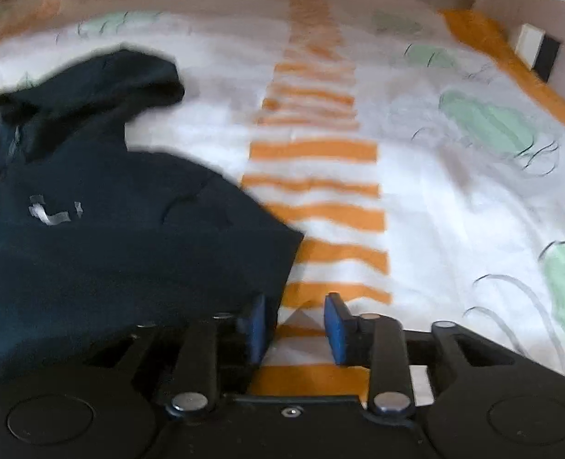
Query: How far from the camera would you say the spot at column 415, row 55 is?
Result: I'd estimate 20.8 in.
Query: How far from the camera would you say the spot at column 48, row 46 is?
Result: I'd estimate 20.2 in.
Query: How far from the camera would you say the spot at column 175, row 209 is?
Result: I'd estimate 7.6 in.
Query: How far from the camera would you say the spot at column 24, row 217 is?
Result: I'd estimate 7.2 in.
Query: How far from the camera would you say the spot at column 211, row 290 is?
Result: I'd estimate 5.6 in.
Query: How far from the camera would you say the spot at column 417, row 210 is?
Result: I'd estimate 8.6 in.
